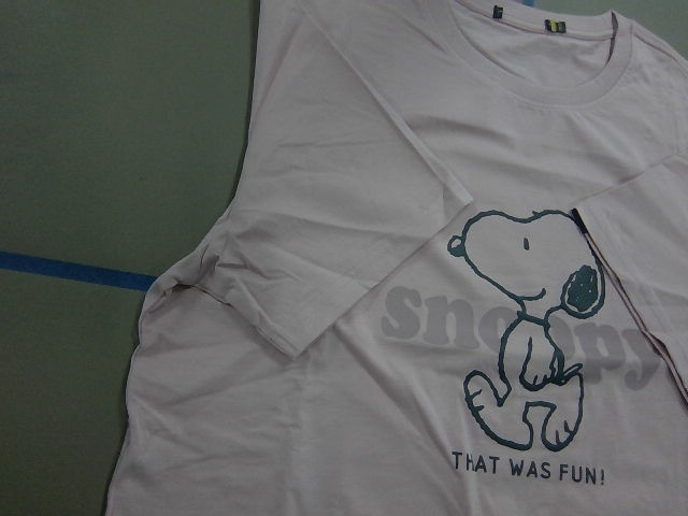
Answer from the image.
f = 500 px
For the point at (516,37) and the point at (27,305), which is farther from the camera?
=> point at (516,37)
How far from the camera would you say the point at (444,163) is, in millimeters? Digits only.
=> 367
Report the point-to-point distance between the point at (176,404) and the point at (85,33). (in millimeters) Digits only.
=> 255
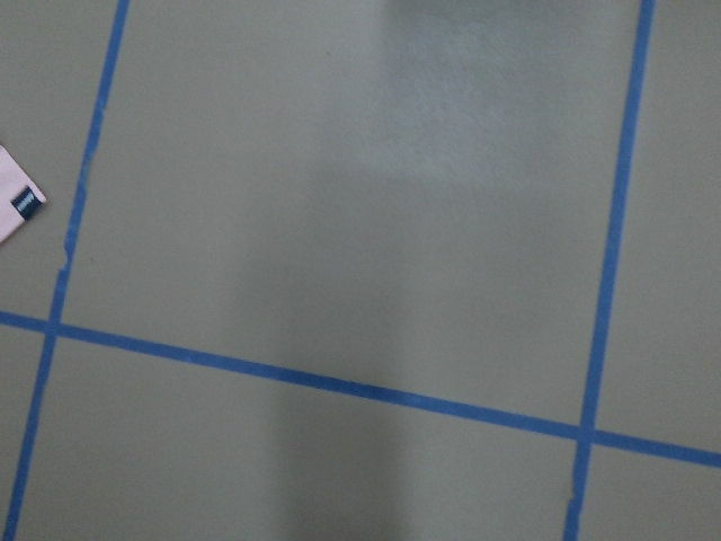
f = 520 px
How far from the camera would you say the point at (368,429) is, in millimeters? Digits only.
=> 375
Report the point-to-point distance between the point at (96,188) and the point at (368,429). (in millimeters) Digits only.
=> 282
